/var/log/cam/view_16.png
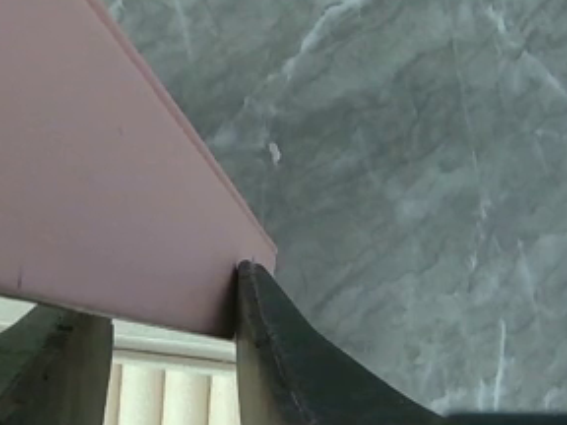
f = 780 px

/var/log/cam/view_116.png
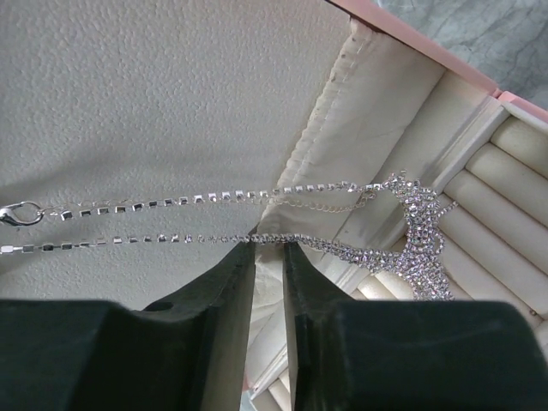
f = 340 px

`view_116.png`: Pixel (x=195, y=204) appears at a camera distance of 0.127 m.
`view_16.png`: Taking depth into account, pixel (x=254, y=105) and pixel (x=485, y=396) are 0.132 m apart.
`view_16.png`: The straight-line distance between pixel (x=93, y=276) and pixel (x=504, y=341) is 0.223 m.
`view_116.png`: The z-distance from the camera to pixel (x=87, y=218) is 0.112 m.
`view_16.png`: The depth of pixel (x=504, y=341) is 0.280 m.
